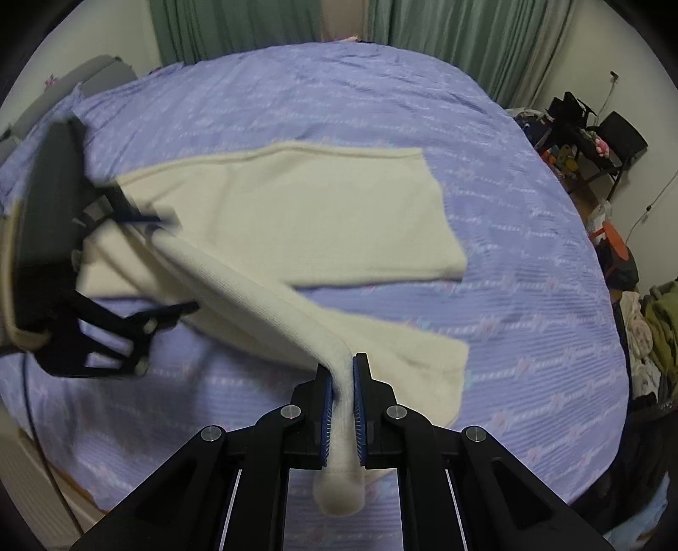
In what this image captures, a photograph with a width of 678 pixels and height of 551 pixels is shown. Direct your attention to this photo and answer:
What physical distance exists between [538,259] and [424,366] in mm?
245

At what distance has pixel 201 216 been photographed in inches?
11.36

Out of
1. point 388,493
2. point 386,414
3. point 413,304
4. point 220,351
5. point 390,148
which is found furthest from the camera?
point 390,148

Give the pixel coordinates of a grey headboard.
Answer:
[98, 71]

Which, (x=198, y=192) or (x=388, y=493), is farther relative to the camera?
(x=198, y=192)

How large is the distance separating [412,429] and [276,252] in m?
0.230

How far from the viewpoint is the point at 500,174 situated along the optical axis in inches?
14.69

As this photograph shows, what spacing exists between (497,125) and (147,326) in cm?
79.3

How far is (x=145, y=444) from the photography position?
172mm

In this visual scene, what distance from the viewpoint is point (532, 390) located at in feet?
0.705

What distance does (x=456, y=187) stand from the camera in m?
0.335

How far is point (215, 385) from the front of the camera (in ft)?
0.678

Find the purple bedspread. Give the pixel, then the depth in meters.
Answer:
(339, 98), 0.443 meters

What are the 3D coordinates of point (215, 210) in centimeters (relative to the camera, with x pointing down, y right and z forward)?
(-10.2, -15.8, 29.2)

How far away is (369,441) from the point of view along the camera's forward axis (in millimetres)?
72

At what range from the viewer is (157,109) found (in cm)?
46.7

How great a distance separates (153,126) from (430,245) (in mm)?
672

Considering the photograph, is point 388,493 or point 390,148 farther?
point 390,148

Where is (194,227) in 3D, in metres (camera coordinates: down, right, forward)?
(-0.079, -0.181, 0.280)
